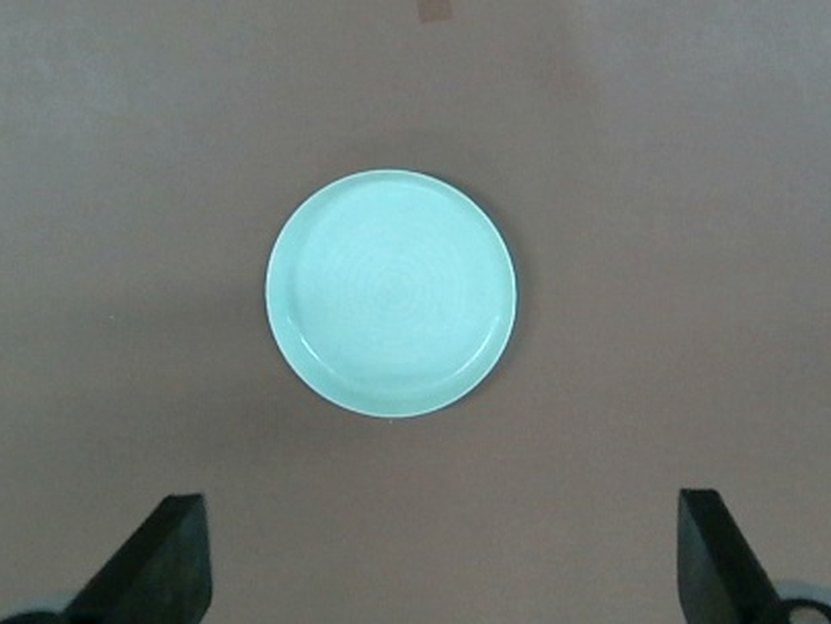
Input: is the plate over 9.1 cm wide
(1) Yes (2) No
Output: (1) Yes
Input: Work out how far the plate is from the camera's viewpoint.
(1) 27.5 cm (2) 12.6 cm (3) 59.9 cm
Output: (3) 59.9 cm
